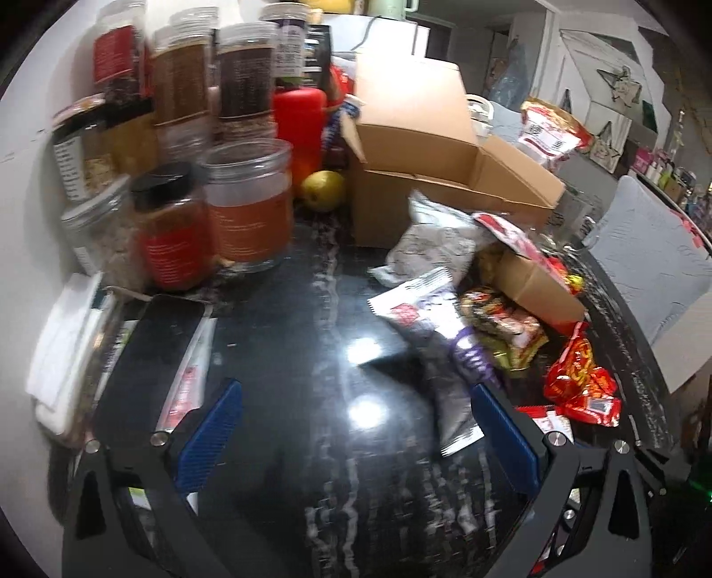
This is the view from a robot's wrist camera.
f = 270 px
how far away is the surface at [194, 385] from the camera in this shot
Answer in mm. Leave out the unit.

165

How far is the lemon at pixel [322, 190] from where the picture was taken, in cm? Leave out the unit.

29.5

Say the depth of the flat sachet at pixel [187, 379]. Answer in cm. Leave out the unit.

16.7

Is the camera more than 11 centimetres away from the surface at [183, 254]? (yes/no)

yes

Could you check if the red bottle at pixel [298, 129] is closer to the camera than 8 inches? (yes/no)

no

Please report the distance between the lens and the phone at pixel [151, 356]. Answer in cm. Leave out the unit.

16.5

